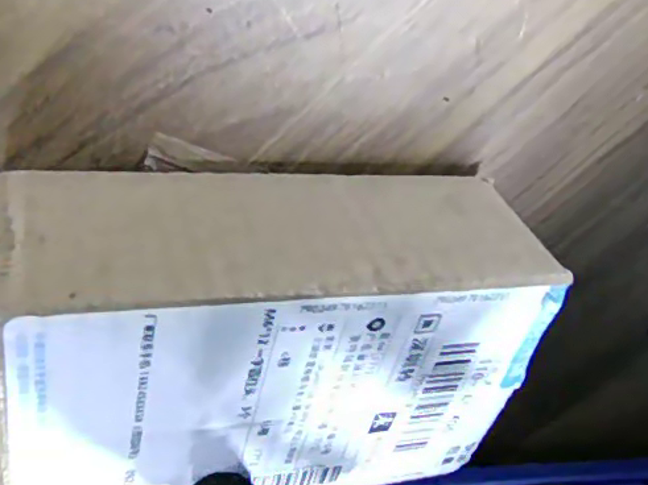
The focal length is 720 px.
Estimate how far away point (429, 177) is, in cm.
19.1
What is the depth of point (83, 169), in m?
0.160
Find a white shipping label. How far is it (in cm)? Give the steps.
Location: (338, 393)
Opposite edges: (7, 432), (505, 401)
Span in pixels = sqrt((505 - 7)^2 + (432 - 401)^2) = 499 px
True span: about 11.4 cm
Distance from the camera = focal length * true span / span in pixels = 720 * 11.4 / 499 = 16.4 cm
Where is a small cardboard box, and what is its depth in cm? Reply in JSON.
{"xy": [273, 324], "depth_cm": 13.8}
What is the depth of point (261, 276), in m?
0.138
